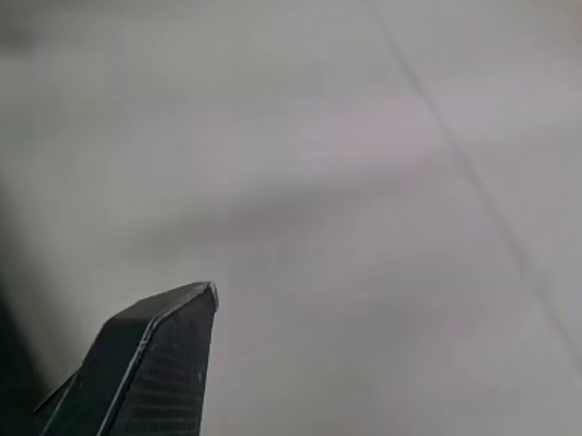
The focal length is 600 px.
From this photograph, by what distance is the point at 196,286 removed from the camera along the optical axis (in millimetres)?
100

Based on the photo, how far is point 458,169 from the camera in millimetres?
341

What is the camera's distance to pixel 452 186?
0.33 m

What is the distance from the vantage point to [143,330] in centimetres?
7.3

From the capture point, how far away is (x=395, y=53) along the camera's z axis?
37.5 centimetres

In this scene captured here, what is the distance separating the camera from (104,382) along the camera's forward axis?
0.214ft

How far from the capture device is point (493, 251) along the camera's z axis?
314 millimetres

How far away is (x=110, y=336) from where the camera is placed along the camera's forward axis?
72mm
